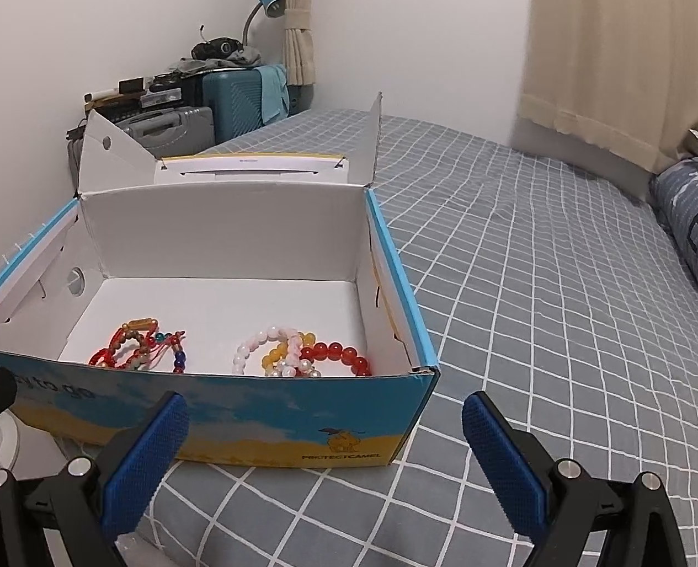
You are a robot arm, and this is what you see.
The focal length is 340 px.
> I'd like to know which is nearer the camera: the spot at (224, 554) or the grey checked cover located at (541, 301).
The spot at (224, 554).
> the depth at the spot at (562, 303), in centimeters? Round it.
42 centimeters.
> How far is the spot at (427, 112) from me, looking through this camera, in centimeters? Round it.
116 centimeters.
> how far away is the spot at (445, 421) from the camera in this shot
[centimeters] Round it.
26 centimeters.
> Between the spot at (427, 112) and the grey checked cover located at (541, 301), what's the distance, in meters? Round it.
1.01 meters.
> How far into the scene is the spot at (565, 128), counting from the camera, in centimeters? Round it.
87 centimeters.
